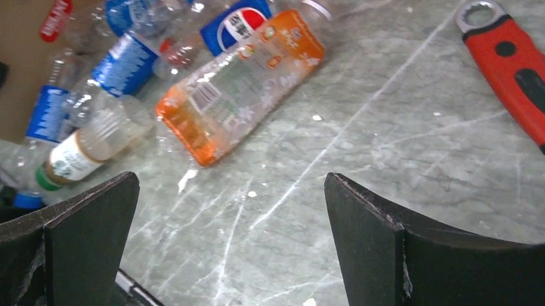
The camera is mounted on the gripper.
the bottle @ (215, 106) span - 0.193 m
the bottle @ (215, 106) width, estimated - 0.067 m
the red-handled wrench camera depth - 0.230 m
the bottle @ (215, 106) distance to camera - 0.325 m
